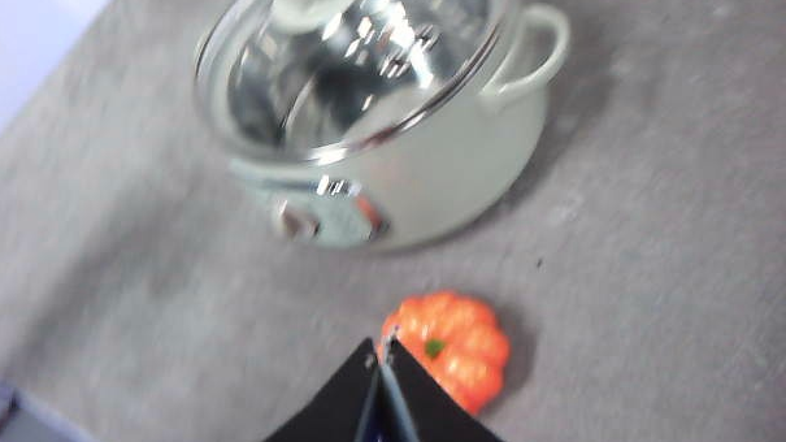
Would a straight approach by the gripper miss the pot located at column 374, row 76 by more than 5 centimeters? (Y/N) N
In reach or out of reach: with a 20 centimeters straight-line reach from the fingertips, is the lid within reach? (Y/N) N
Would a 20 centimeters advance along the gripper axis leave the fingertips short of the level of the pot located at column 374, row 76? (Y/N) Y
